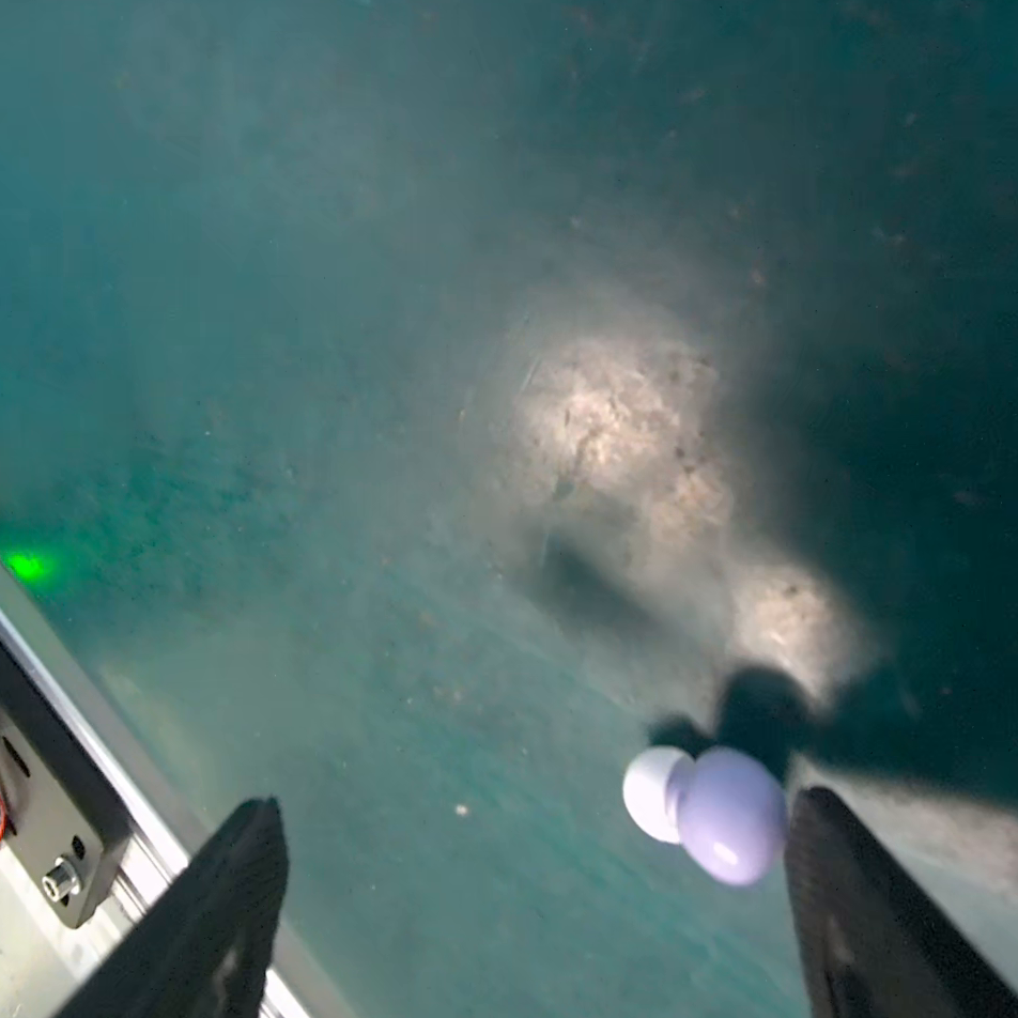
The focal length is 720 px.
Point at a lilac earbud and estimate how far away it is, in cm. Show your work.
Position in the image: (711, 805)
Opposite edges: (681, 844), (742, 752)
Size in the image = sqrt((742 - 681)^2 + (844 - 752)^2) = 110 px
True size: about 1.6 cm
Depth = focal length * true size / size in the image = 720 * 1.6 / 110 = 10.5 cm
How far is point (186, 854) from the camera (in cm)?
21.5
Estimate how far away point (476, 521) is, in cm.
12.4
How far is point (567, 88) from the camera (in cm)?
9.7
